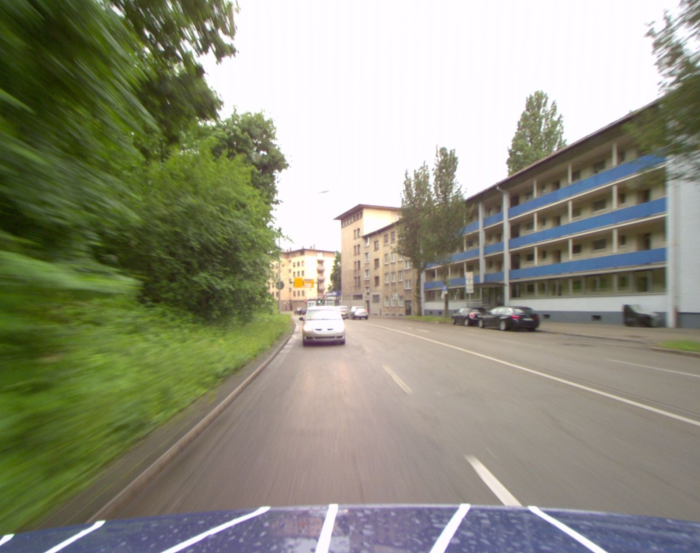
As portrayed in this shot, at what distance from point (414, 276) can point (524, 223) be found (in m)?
18.4

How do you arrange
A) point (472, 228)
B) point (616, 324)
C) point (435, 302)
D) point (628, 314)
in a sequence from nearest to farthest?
point (628, 314), point (616, 324), point (472, 228), point (435, 302)

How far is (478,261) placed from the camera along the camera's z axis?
41.3 meters

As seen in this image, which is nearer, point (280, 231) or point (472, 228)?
point (280, 231)

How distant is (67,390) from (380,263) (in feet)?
191

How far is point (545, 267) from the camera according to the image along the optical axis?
2995 cm

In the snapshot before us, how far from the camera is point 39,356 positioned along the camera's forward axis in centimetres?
277

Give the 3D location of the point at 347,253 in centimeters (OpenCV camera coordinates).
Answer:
(-65, -394, 7303)

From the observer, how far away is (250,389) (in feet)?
25.3

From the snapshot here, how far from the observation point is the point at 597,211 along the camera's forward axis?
27.7 meters

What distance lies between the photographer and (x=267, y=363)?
411 inches

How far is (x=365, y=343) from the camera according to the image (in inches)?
656

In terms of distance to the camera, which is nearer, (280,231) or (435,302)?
(280,231)

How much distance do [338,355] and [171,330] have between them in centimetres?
514

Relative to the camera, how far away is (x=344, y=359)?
37.9 ft

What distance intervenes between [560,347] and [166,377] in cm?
1409

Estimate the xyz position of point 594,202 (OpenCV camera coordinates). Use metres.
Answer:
(16.51, -4.93, 27.72)

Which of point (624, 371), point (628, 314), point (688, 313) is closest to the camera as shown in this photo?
point (624, 371)

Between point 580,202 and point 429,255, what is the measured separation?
11188mm

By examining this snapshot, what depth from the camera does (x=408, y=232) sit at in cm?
4230

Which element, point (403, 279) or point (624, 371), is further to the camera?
point (403, 279)

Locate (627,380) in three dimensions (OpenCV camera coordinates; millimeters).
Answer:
(5911, 2235, 8418)

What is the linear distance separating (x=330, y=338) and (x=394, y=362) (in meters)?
3.82
